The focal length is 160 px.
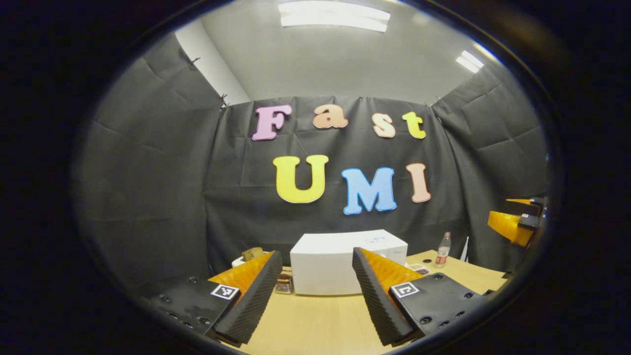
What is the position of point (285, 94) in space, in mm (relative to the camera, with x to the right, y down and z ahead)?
(-569, -1837, 2529)

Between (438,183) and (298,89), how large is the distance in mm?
2684

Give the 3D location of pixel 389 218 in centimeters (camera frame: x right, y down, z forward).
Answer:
(47.5, 27.8, 90.9)

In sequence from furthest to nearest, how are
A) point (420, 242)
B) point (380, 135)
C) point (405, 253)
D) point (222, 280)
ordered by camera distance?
1. point (380, 135)
2. point (420, 242)
3. point (405, 253)
4. point (222, 280)

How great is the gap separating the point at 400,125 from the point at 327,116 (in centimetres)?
60.7

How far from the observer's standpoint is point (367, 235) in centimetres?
64.9

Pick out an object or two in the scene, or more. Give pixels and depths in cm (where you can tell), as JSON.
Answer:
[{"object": "bottle", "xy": [443, 250]}, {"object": "microwave", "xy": [340, 262], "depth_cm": 47.9}]

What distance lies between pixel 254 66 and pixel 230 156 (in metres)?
2.219

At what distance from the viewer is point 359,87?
214.8cm

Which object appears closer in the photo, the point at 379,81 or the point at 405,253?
the point at 405,253

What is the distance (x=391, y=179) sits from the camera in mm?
972

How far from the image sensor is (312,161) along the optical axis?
1.008 m

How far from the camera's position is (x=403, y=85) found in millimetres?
1834

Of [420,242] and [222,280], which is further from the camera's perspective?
[420,242]

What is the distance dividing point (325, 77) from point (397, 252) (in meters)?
2.750

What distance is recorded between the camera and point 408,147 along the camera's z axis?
41.09 inches

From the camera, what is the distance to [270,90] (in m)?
2.426

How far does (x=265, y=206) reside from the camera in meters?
0.919
